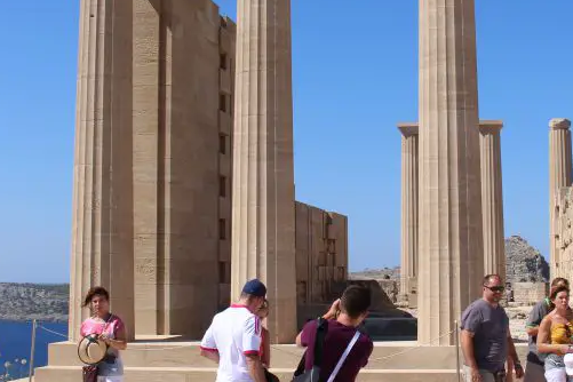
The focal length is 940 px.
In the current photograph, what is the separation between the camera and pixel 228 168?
2016 centimetres

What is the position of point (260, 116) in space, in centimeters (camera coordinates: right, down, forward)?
(-42, -122, 1528)

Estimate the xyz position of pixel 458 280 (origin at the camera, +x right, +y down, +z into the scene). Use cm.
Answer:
(266, 139, 1442)

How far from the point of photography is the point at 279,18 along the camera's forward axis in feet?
50.8

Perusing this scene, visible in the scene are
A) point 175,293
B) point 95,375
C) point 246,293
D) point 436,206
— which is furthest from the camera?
point 175,293

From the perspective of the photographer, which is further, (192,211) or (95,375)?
(192,211)

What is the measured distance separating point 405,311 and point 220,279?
28.0 feet

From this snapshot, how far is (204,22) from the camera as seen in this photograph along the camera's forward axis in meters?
19.2

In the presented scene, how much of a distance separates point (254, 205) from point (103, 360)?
15.3 feet

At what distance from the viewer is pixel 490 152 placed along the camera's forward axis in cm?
2845

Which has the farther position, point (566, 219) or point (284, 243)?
point (566, 219)

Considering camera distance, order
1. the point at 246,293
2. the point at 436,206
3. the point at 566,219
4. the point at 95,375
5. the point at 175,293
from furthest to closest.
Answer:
the point at 566,219 → the point at 175,293 → the point at 436,206 → the point at 95,375 → the point at 246,293

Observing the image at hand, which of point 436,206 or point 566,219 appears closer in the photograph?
point 436,206

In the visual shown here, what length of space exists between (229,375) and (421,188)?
23.1ft

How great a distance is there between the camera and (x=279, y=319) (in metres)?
15.2

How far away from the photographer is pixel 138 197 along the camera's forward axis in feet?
57.9

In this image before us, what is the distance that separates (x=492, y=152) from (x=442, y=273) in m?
14.7

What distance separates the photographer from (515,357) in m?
10.3

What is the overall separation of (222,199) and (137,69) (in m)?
3.56

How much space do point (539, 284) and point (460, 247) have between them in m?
32.0

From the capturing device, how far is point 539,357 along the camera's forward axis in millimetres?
11390

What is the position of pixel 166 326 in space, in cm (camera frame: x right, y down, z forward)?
(-218, 247, 1747)

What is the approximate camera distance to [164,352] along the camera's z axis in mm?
15164
